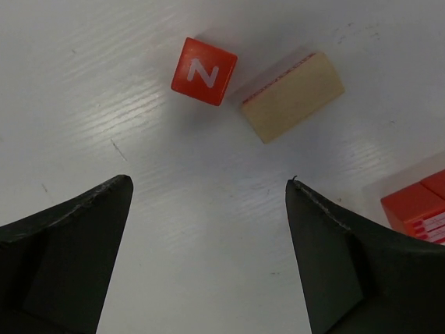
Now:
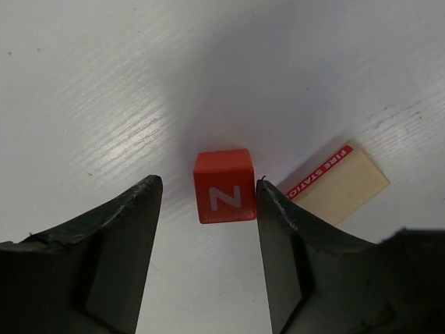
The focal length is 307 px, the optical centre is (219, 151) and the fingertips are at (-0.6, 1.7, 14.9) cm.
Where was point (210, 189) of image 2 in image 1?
[193, 60]
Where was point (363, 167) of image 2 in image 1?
[323, 70]
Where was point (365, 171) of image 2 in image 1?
[325, 74]
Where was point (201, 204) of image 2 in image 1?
[179, 73]
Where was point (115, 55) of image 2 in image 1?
out of view
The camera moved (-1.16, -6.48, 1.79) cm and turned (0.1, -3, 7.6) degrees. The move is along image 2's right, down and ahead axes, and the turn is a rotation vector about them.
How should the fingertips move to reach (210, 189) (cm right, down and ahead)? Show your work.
Same point in image 1: (193, 60)
Lens distortion: small
With the camera's turn undone = (193, 60) rotated by (-0.1, 3, -7.6) degrees = (197, 64)
Disparity in y = 64 − 189 = -125 px
Pixels from centre = 64 − 151 = -87 px
Depth = (focal length × move down − pixels from centre × move ahead) ÷ disparity = (307 × (-6.48) − (-87) × 1.79) ÷ (-125) = (-1989.36 − (-155.73)) ÷ (-125) = -1833.63 ÷ (-125) = 14.7 cm
Right of the camera = (x − centre x) × depth ÷ focal length = (210 − 219) × 14.7 ÷ 307 = -0.4 cm
Down from the camera = (y − centre y) × depth ÷ focal length = (189 − 151) × 14.7 ÷ 307 = 1.8 cm
Offset = (right, down, depth) − fingertips = (-0.4, 1.8, 14.7) − (-0.6, 1.7, 14.9) = (0.2, 0.1, -0.2) cm
Between the fingers? yes
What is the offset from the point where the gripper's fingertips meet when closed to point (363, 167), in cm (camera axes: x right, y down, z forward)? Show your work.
Same point in image 1: (323, 70)
Lens distortion: small
With the camera's turn undone = (323, 70) rotated by (-0.1, 3, -7.6) degrees = (329, 55)
Disparity in y = 55 − 167 = -112 px
Pixels from centre = 55 − 151 = -96 px
Depth = (focal length × move down − pixels from centre × move ahead) ÷ disparity = (307 × (-6.48) − (-96) × 1.79) ÷ (-112) = (-1989.36 − (-171.84)) ÷ (-112) = -1817.52 ÷ (-112) = 16.2 cm
Right of the camera = (x − centre x) × depth ÷ focal length = (363 − 219) × 16.2 ÷ 307 = 7.6 cm
Down from the camera = (y − centre y) × depth ÷ focal length = (167 − 151) × 16.2 ÷ 307 = 0.8 cm
Offset = (right, down, depth) − fingertips = (7.6, 0.8, 16.2) − (-0.6, 1.7, 14.9) = (8.2, -0.9, 1.3) cm
Between the fingers? no
